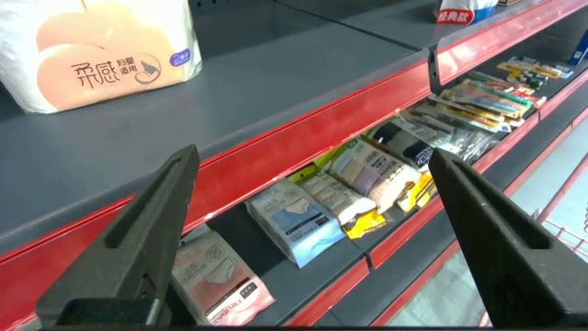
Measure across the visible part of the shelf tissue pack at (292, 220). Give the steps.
True size ≈ 12.6 cm
Edges: (272, 238), (315, 201)
Size in the image = √((315 - 272)² + (238 - 201)²) = 57 px
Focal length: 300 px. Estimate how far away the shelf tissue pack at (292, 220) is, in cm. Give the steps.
Distance = focal length × true size / size in the image = 300 × 12.6 / 57 = 66.3 cm
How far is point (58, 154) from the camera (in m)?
0.22
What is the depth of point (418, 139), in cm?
73.4
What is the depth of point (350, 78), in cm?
29.0
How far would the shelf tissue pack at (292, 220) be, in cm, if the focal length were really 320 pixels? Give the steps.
Distance = focal length × true size / size in the image = 320 × 12.6 / 57 = 70.7 cm
